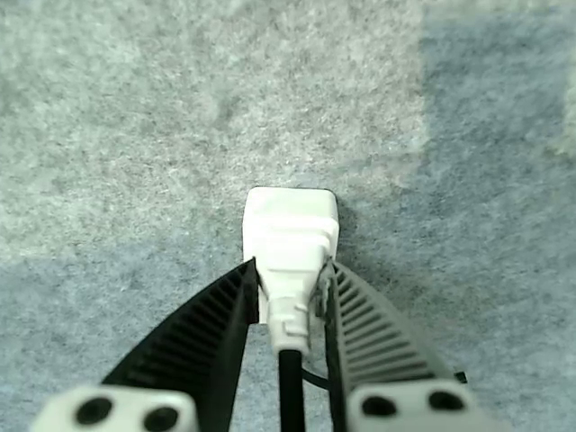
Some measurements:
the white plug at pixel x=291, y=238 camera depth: 131 mm
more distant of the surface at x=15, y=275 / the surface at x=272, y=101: the surface at x=15, y=275
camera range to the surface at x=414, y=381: 80 mm
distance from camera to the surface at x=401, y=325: 97 mm
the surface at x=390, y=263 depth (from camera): 162 mm
